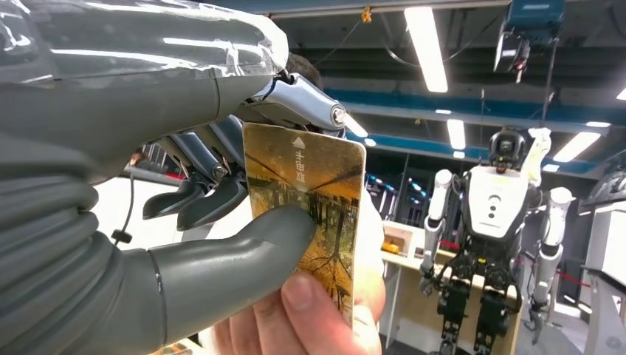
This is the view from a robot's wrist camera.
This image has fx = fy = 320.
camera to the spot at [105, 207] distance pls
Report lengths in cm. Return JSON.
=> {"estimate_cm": 44.2}
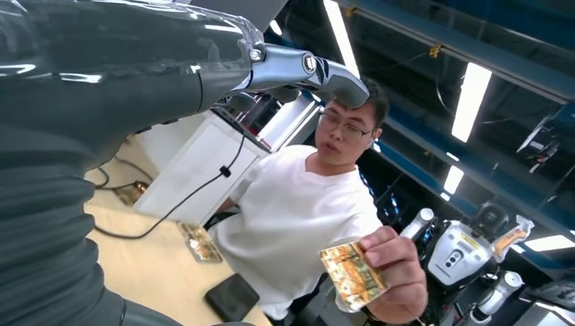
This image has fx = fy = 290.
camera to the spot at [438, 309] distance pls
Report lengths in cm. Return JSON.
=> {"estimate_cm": 177.3}
